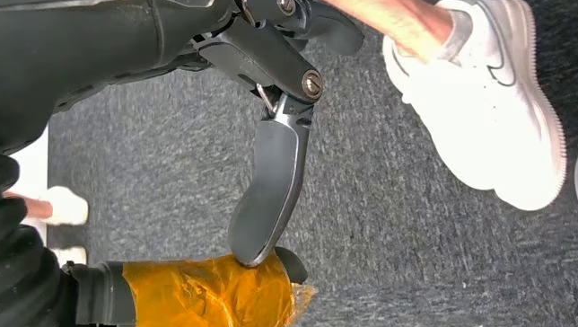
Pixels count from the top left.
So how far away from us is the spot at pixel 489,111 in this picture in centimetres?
44.3 cm
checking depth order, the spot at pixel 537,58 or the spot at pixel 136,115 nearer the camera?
the spot at pixel 537,58
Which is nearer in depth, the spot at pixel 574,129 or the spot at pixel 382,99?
the spot at pixel 574,129
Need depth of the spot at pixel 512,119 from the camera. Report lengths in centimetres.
43.5 cm
